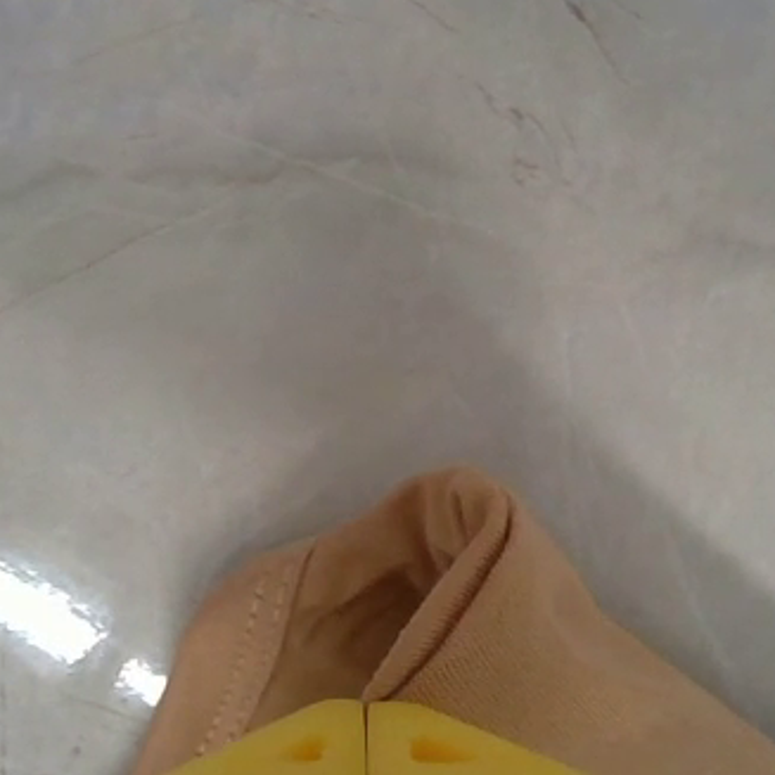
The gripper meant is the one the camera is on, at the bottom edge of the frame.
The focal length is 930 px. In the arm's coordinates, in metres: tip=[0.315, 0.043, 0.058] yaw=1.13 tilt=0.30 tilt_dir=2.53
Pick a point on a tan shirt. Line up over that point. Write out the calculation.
Tan shirt: pixel (517, 615)
Going straight down, the gripper lands at: (352, 616)
Error right in the image ≈ 0.021 m
Error up in the image ≈ 0.003 m
Image right, in the arm's axes = (cos(yaw), sin(yaw)) = (cos(1.13), sin(1.13)) = (0.427, 0.904)
Image up, in the arm's axes = (-sin(yaw), cos(yaw)) = (-0.904, 0.427)
Move = error right × image right + error up × image up = 0.021 × (0.427, 0.904) + 0.003 × (-0.904, 0.427) = (0.006, 0.020) m
Target = tip + move = (0.315, 0.043) + (0.006, 0.020) = (0.321, 0.063) m
Distance to move = √(0.006² + 0.020²) = 0.021 m
Lined up before the move (within 0.02 m)? 0.021 ≥ 0.02, so no
